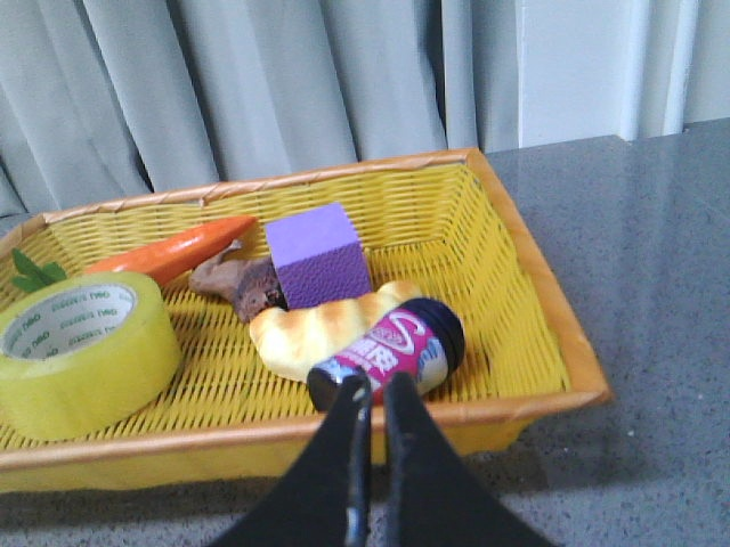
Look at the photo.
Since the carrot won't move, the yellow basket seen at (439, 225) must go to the left in the image to meet it.
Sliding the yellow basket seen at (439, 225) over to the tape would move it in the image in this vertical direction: down.
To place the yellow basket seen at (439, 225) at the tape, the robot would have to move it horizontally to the left in the image.
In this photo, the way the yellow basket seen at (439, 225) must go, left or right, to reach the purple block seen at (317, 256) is left.
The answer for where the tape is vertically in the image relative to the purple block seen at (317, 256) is down.
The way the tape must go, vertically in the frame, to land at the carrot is up.
